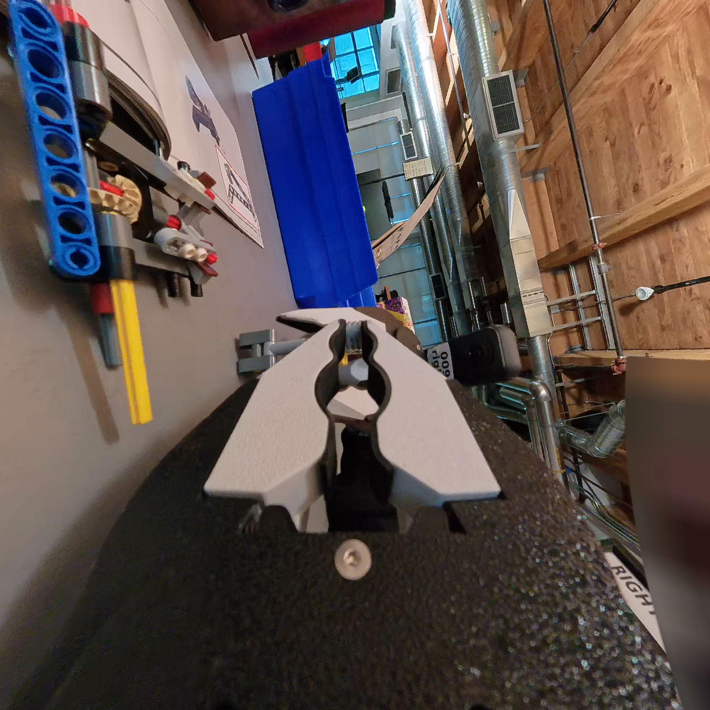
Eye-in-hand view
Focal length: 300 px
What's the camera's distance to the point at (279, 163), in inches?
14.2 in

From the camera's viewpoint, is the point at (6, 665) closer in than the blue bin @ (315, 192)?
Yep

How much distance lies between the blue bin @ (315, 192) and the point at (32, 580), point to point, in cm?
37.7 cm

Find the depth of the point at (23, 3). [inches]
2.4 in

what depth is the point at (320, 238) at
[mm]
352 mm

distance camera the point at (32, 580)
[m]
0.062 m

